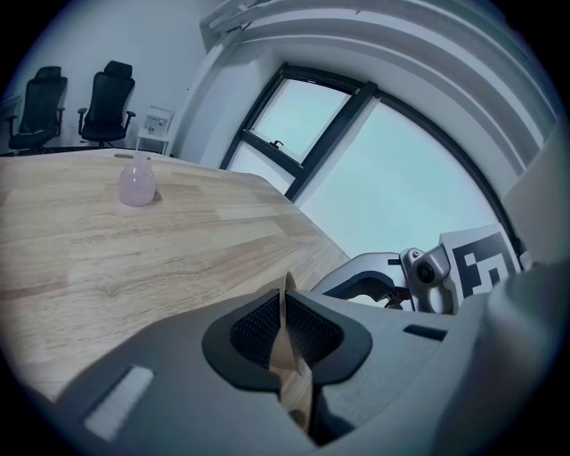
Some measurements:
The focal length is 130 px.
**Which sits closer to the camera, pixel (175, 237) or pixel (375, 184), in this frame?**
Pixel (175, 237).

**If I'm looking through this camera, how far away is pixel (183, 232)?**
8.5 inches.

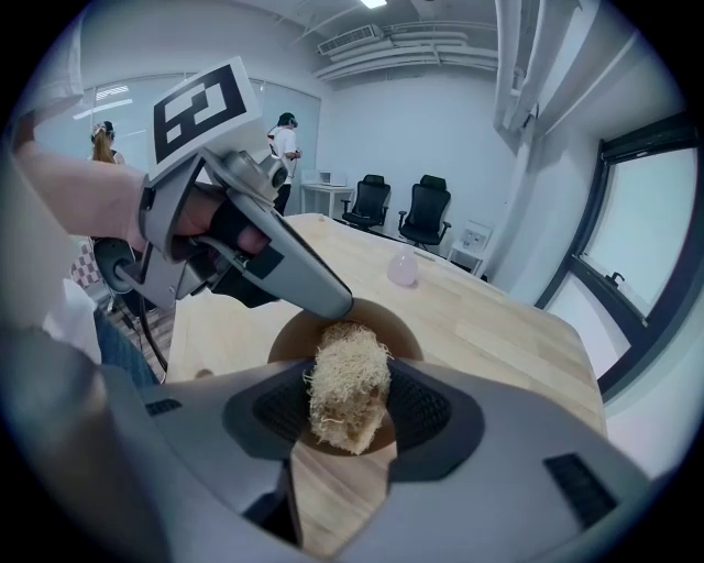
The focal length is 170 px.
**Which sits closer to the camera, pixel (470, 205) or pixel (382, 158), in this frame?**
Pixel (470, 205).

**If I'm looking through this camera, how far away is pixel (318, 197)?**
109.9 inches.

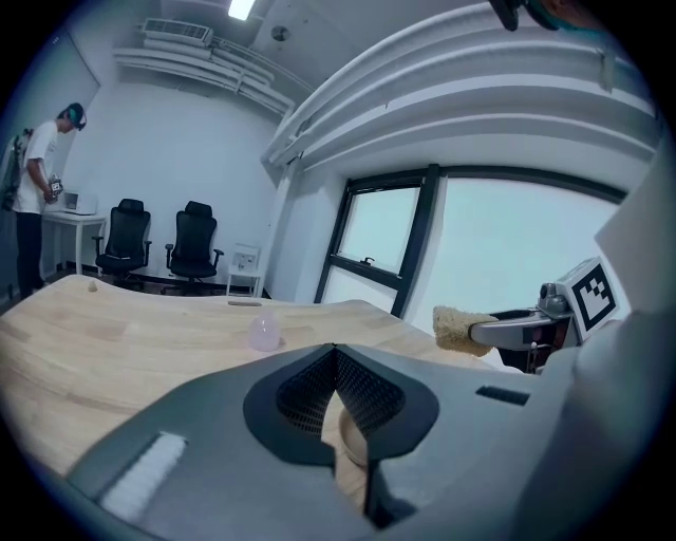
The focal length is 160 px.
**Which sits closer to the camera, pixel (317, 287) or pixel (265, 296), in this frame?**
Pixel (317, 287).

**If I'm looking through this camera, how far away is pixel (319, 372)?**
3.3 inches.

